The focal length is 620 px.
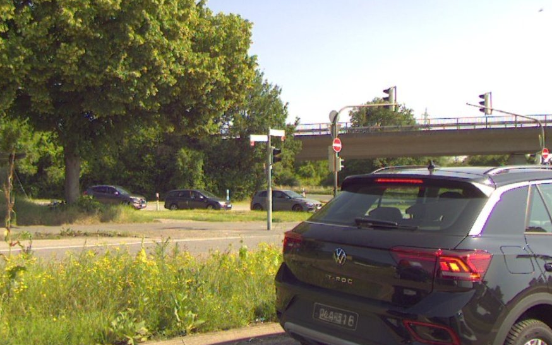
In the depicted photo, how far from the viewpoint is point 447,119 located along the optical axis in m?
62.5

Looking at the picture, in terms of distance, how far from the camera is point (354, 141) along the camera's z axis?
65.0 m

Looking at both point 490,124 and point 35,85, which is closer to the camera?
point 35,85

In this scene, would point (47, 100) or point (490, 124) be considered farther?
point (490, 124)

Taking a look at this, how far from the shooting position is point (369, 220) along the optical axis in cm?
423

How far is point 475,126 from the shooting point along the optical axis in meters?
61.2

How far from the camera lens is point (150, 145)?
53645 mm

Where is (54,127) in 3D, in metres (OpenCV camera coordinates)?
(-9.19, -1.78, 24.65)

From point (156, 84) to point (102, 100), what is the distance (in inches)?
82.0

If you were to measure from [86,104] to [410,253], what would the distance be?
19.8 m

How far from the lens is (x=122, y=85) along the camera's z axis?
67.7 feet

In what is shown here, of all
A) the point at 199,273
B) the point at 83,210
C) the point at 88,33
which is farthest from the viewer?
the point at 83,210

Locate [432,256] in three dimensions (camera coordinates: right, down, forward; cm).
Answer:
(87, 46, 376)

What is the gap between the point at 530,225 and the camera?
13.6ft

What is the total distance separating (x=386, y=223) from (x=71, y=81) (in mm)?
19346

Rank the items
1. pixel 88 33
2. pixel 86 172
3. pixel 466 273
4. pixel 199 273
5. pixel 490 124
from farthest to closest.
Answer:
pixel 490 124, pixel 86 172, pixel 88 33, pixel 199 273, pixel 466 273

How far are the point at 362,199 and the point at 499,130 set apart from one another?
62.2 meters

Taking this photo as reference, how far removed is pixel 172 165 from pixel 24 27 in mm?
32885

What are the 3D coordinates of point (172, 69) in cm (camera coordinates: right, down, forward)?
(-374, -356, 2219)

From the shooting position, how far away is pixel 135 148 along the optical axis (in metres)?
53.9

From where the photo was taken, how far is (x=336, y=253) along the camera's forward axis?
4.18 m

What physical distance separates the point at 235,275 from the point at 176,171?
4651 centimetres
